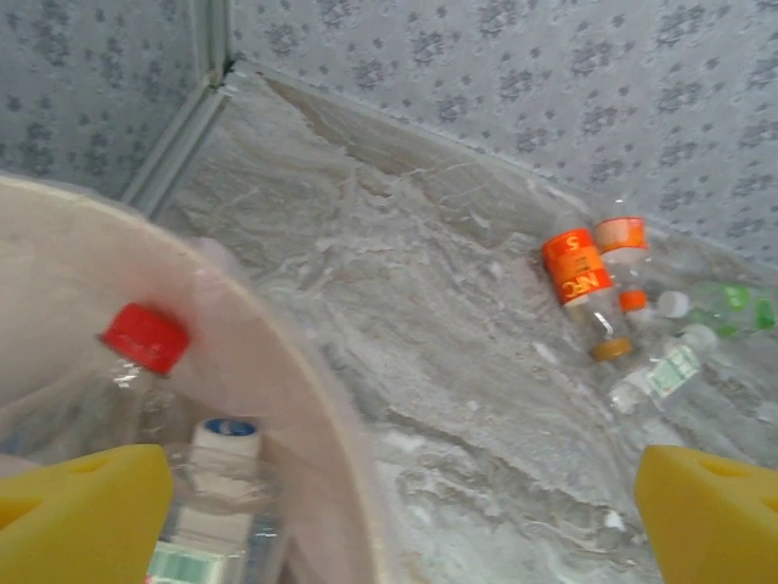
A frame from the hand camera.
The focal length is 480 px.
The bottle at pixel (574, 262) is approximately 5.9 cm in width.
The camera depth at the bin at pixel (249, 365) is 16.8 cm.
Measured from the camera, the bottle at pixel (574, 262) is 54.0 cm away.
